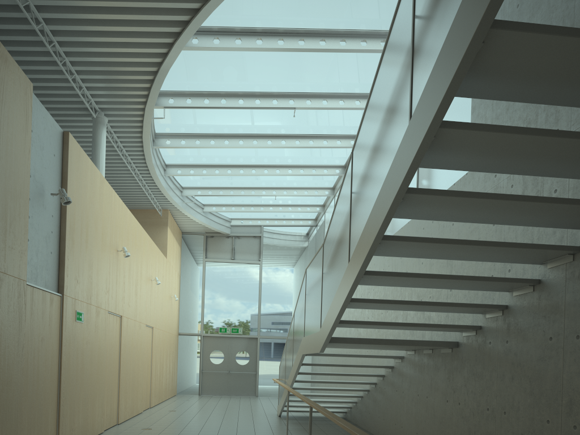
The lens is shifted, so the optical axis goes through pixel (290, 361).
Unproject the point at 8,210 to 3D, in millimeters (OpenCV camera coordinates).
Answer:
(-2699, -1451, 4619)

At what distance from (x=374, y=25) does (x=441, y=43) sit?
18.3ft

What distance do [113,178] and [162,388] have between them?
5.72 metres

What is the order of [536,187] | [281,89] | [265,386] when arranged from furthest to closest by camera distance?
[265,386], [281,89], [536,187]

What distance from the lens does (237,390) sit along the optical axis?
17.0 meters

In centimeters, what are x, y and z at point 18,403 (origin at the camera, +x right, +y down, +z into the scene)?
(-279, 43, 496)

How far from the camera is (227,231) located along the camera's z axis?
16732 mm

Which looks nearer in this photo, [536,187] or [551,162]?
[551,162]

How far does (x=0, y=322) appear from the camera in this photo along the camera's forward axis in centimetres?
453

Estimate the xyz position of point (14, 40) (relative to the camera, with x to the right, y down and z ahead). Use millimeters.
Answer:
(-3491, -4067, 6096)

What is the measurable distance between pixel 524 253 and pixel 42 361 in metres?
5.09

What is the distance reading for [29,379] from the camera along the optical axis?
5245 mm

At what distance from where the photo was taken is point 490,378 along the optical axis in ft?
15.4

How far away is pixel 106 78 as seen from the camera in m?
6.92

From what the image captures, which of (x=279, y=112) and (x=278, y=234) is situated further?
(x=278, y=234)

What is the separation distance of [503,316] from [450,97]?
2805 millimetres

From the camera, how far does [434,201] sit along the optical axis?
2983 mm

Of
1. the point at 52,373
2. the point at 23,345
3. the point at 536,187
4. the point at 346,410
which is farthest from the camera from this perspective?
the point at 346,410

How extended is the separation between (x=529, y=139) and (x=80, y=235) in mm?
5860

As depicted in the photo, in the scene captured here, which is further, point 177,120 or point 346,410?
point 346,410

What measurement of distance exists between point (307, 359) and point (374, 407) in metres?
8.49

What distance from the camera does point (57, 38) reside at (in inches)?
236

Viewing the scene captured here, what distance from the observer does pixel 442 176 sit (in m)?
6.14
